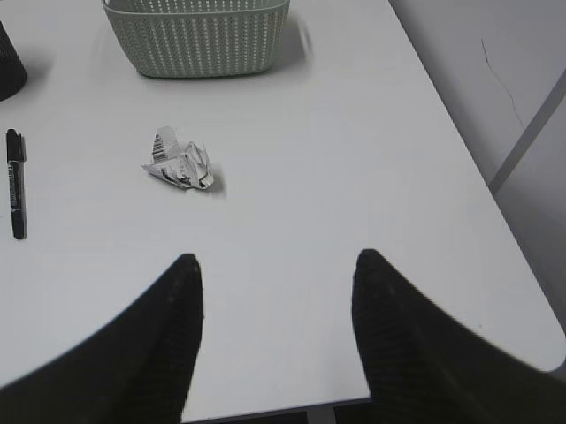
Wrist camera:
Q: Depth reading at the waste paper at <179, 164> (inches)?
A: About 16.8 inches from the camera.
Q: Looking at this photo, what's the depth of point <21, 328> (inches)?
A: I'd say 13.3 inches.
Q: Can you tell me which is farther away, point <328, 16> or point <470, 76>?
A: Point <328, 16>, by depth.
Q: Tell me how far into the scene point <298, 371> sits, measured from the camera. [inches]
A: 12.8 inches from the camera.
